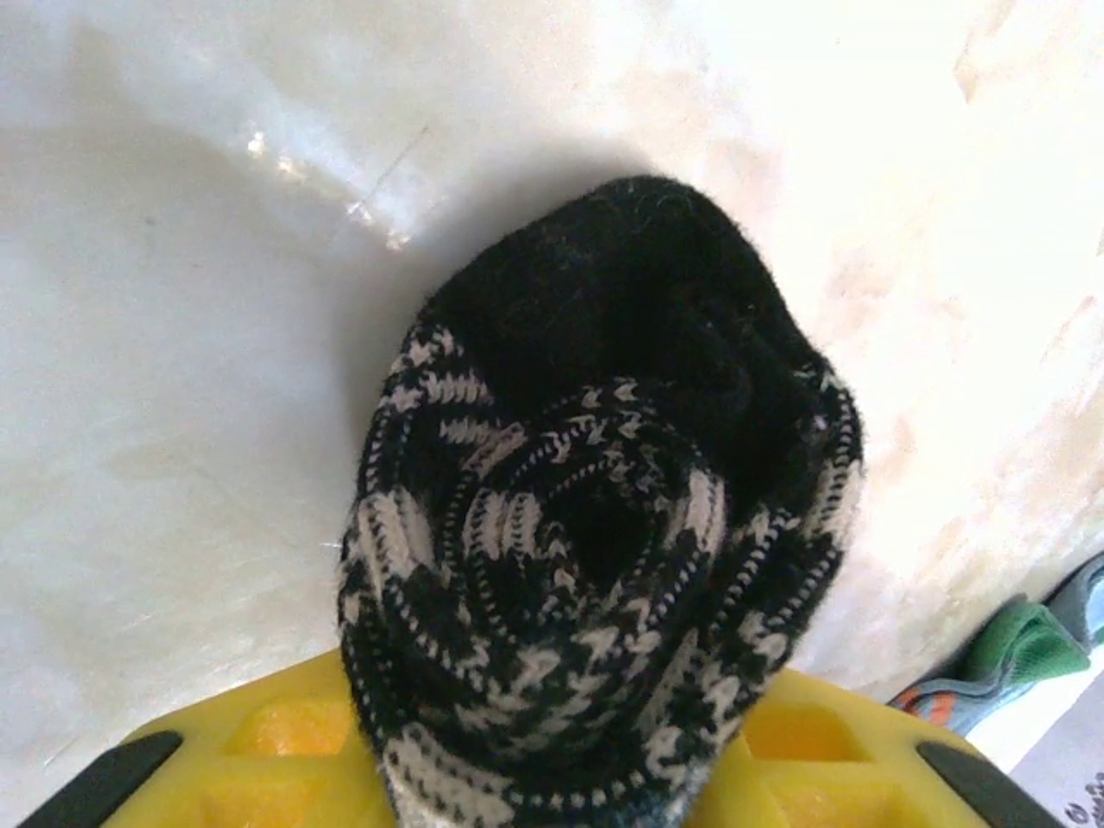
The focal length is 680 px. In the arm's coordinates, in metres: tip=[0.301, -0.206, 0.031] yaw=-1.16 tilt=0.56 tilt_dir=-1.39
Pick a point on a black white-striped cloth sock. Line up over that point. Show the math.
Black white-striped cloth sock: pixel (611, 466)
Where the gripper would land: (480, 576)
Error right in the picture ≈ 0.006 m
Error up in the picture ≈ 0.034 m
Picture right, in the arm's axes = (cos(yaw), sin(yaw)) = (cos(-1.16), sin(-1.16)) = (0.399, -0.917)
Picture up, in the arm's axes = (-sin(yaw), cos(yaw)) = (0.917, 0.399)
Move = error right × picture right + error up × picture up = 0.006 × (0.399, -0.917) + 0.034 × (0.917, 0.399) = (0.034, 0.008) m
New position = tip + move = (0.301, -0.206) + (0.034, 0.008) = (0.335, -0.198) m
Distance to move = √(0.034² + 0.008²) = 0.035 m
Lined up before moving (within 0.02 m)? 0.035 ≥ 0.02, so no
